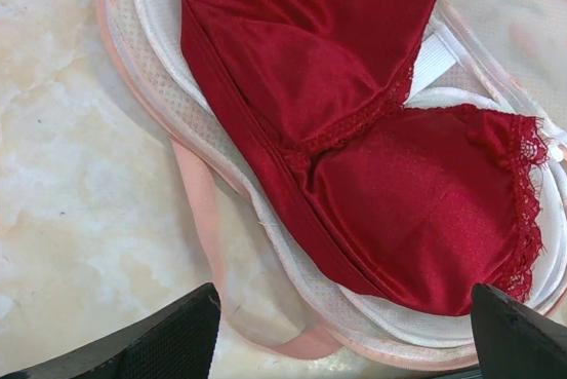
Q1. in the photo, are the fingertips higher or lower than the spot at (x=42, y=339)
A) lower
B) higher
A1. B) higher

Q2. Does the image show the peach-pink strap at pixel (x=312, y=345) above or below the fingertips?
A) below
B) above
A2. A) below

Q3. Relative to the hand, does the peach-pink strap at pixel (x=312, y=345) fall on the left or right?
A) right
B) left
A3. B) left

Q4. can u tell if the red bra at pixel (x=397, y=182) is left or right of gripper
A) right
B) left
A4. A) right

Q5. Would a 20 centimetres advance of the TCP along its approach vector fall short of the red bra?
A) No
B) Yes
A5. A) No

